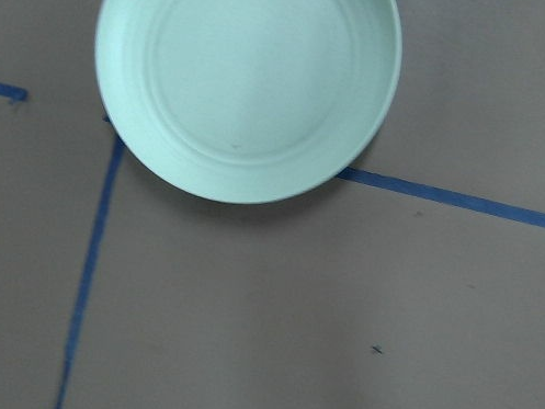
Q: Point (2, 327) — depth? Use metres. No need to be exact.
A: 0.43
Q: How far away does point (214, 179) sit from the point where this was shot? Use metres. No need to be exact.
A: 0.38
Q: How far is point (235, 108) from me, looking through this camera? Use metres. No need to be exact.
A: 0.40
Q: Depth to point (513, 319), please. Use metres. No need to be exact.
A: 0.37
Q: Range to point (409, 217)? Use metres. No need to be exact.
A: 0.38
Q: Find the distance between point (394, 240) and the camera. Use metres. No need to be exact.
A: 0.38
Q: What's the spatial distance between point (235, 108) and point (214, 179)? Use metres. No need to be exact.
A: 0.06
